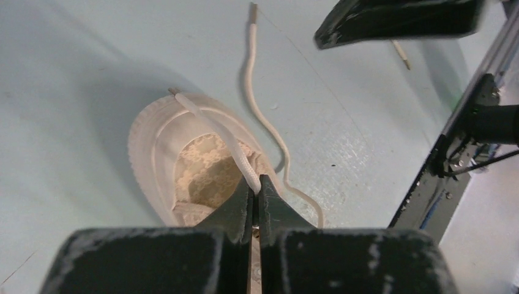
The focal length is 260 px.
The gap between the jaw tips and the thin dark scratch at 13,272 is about 7 inches.
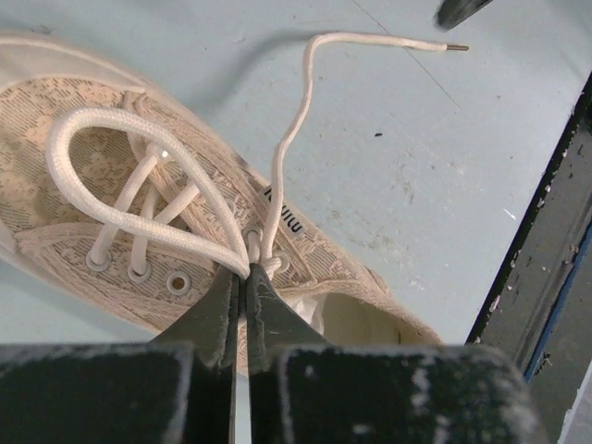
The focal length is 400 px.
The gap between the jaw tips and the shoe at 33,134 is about 4 inches.
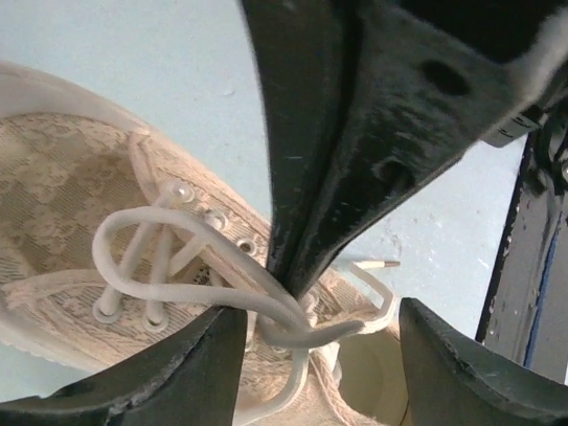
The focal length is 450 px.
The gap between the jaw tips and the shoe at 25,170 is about 4 inches.
